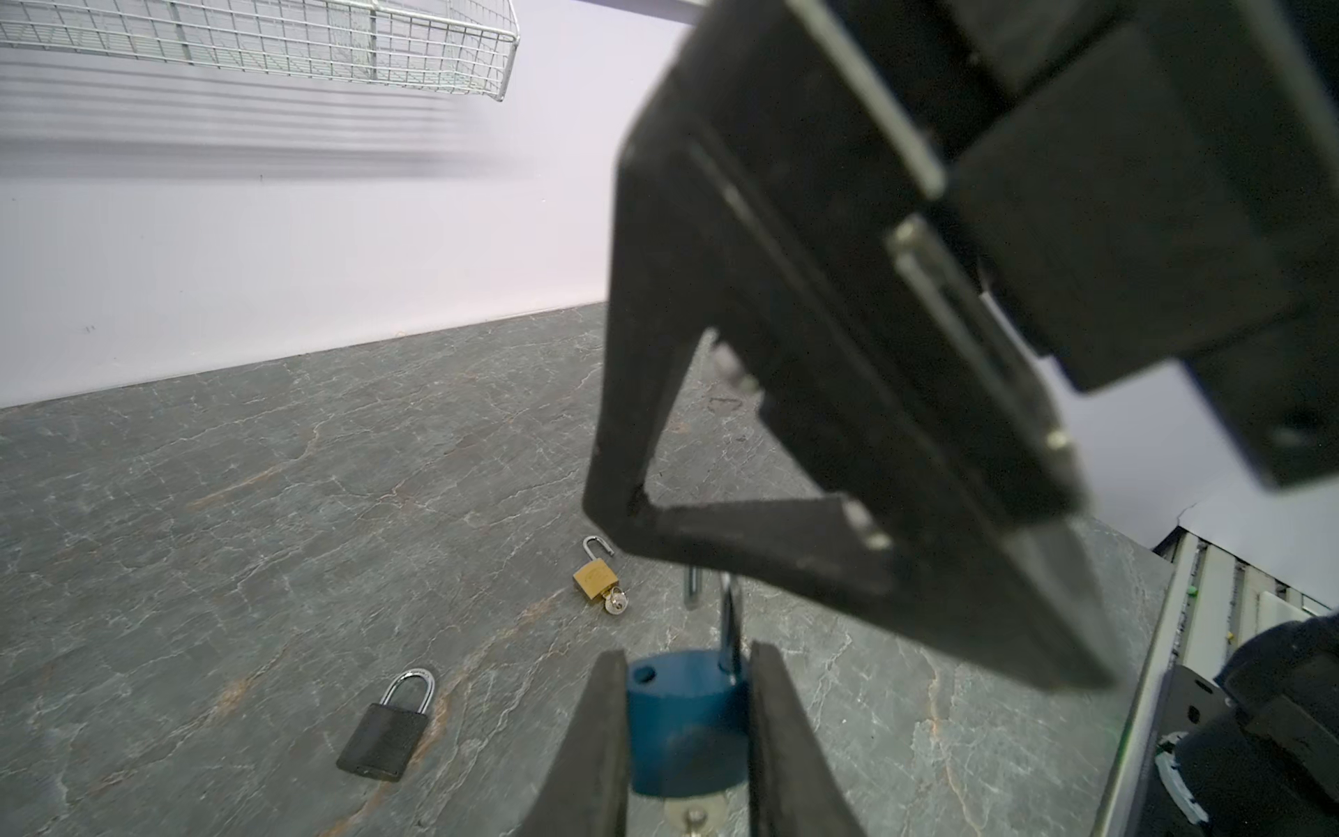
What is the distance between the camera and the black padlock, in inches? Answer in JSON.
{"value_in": 9.8}
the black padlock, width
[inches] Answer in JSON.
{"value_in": 1.3}
